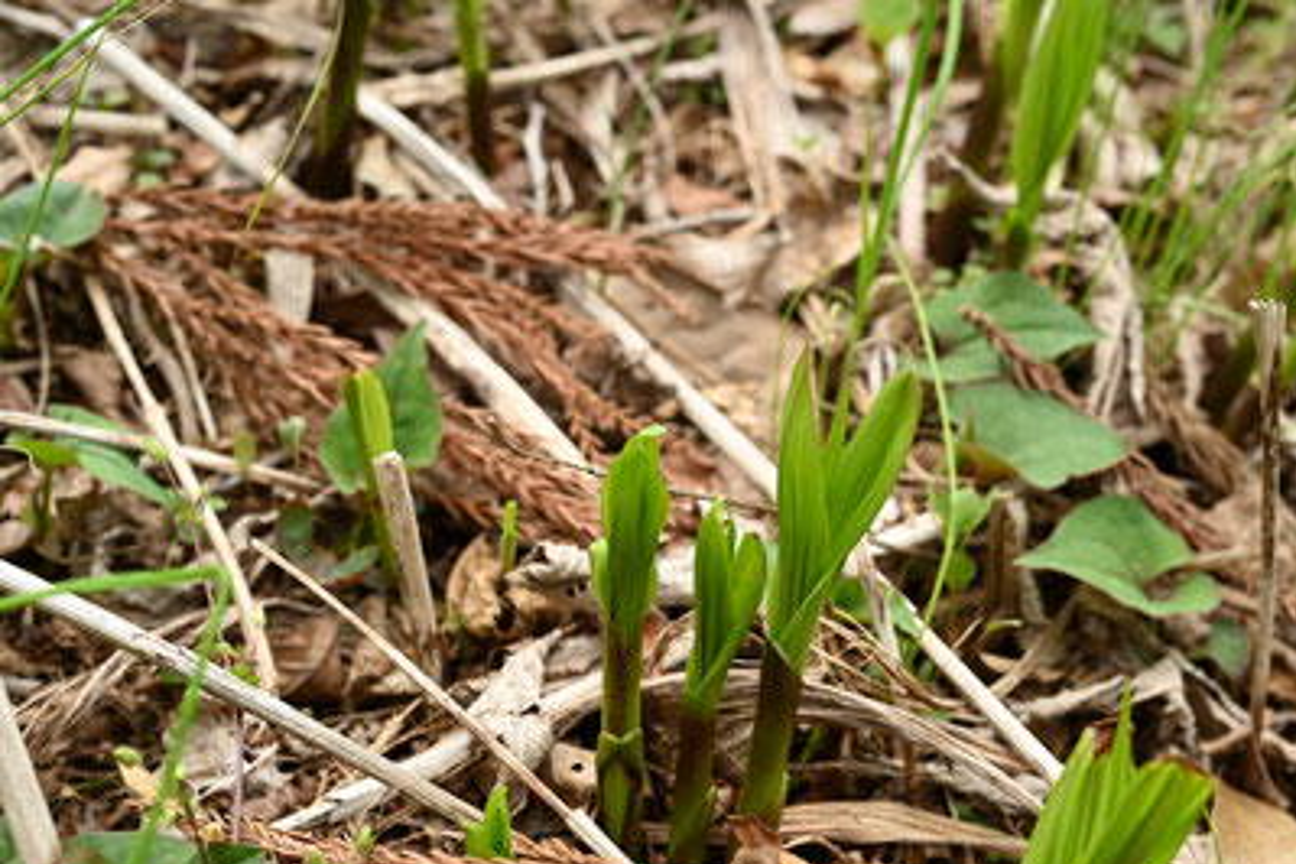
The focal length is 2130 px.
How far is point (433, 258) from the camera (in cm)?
74.0
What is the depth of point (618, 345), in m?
0.753
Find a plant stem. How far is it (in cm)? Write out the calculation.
Pixel: (622, 742)
Opposite edges: (622, 638), (625, 849)
Size in pixels = √((625 - 622)² + (849 - 638)²) = 211 px
True size ≈ 5.7 cm
Depth = focal length × true size / size in pixels = 2130 × 5.7 / 211 = 57.5 cm
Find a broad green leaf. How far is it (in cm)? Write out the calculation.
Pixel: (797, 518)
Opposite edges: (797, 667), (803, 358)
Size in pixels = √((803 - 797)² + (667 - 358)²) = 309 px
True size ≈ 7.3 cm
Depth = focal length × true size / size in pixels = 2130 × 7.3 / 309 = 50.3 cm
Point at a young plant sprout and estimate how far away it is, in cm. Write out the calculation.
Pixel: (816, 553)
Opposite edges: (748, 813), (894, 378)
Size in pixels = √((894 - 748)² + (813 - 378)²) = 459 px
True size ≈ 11.0 cm
Depth = focal length × true size / size in pixels = 2130 × 11.0 / 459 = 51.0 cm
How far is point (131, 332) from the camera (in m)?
0.736
